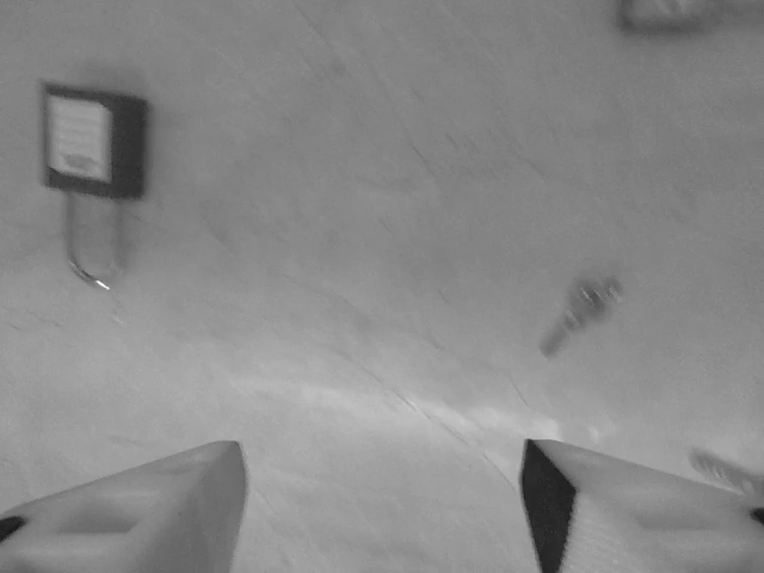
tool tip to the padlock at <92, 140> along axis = 0.13 meters.
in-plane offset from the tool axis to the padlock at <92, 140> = Left: 0.12 meters, up: 0.04 meters.
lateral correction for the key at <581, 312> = Right.
